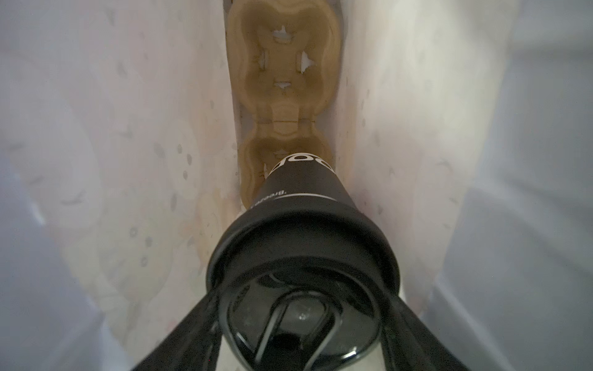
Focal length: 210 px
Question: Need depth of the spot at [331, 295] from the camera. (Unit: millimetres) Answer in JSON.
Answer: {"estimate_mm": 73}

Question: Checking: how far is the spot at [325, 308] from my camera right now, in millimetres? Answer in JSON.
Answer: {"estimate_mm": 74}

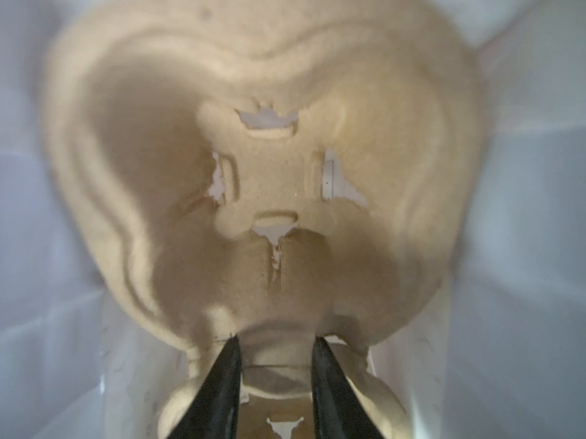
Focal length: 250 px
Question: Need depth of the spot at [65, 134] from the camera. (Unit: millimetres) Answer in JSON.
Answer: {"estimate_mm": 49}

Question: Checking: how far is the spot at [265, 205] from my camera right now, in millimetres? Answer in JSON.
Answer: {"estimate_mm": 103}

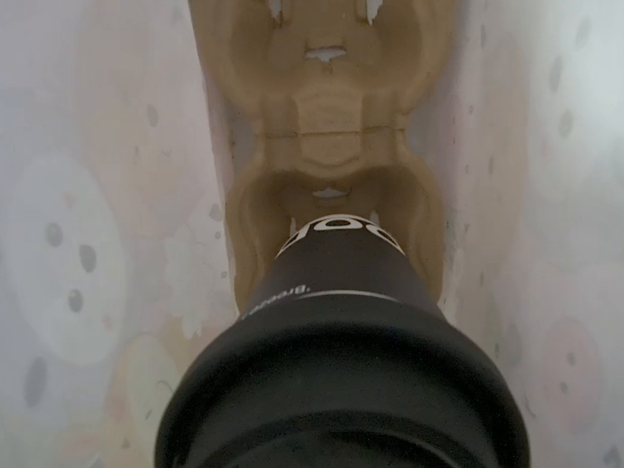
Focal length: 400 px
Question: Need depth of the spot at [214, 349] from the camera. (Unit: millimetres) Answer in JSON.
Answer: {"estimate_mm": 81}

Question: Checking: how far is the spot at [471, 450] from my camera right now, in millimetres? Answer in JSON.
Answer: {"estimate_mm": 68}

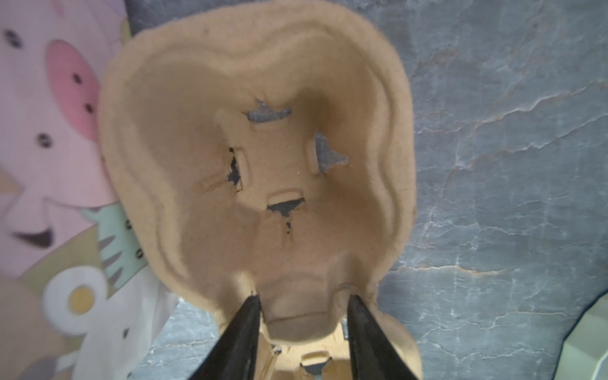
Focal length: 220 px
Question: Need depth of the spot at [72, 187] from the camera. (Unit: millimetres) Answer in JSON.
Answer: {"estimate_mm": 63}

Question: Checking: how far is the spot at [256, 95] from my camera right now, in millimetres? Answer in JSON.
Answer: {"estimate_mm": 90}

